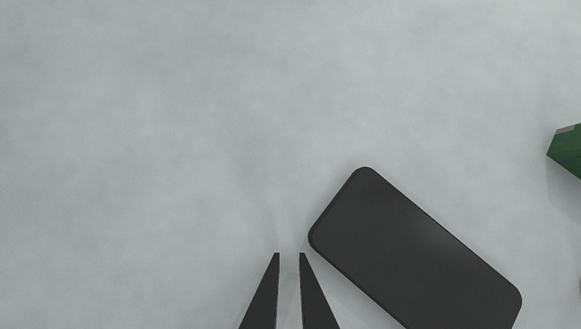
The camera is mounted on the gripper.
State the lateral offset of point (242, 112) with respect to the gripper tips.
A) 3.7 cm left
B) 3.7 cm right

A) 3.7 cm left

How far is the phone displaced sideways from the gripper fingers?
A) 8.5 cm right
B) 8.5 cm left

A) 8.5 cm right

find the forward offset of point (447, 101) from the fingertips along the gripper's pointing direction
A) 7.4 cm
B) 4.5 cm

A) 7.4 cm

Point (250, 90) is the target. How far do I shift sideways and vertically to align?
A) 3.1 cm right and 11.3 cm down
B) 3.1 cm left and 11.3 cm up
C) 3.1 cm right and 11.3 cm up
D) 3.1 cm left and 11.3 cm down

B) 3.1 cm left and 11.3 cm up

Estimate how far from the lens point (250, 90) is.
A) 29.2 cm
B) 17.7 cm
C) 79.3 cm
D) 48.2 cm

B) 17.7 cm

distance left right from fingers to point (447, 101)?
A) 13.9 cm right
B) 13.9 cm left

A) 13.9 cm right

